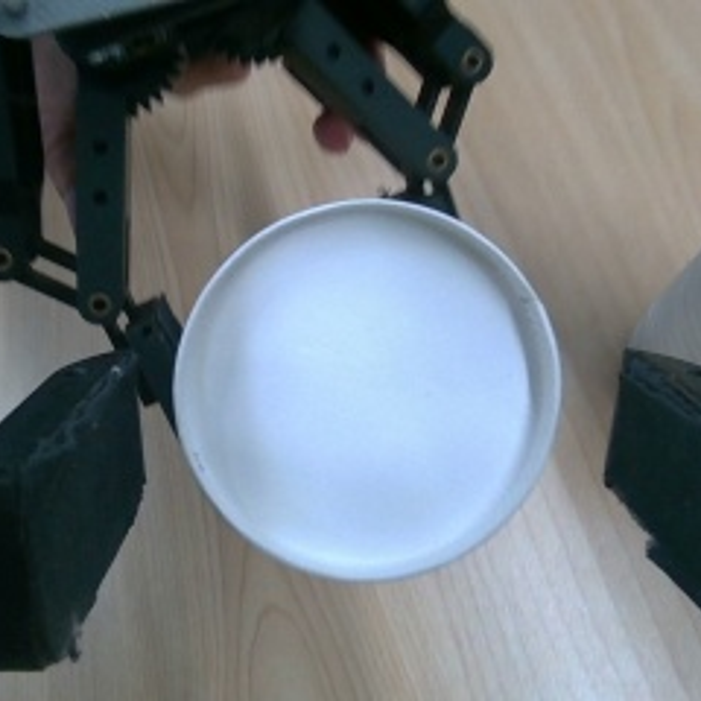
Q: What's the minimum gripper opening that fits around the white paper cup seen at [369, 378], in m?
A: My estimate is 0.070 m.
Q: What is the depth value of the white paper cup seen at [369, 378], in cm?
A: I'd say 12.0 cm.
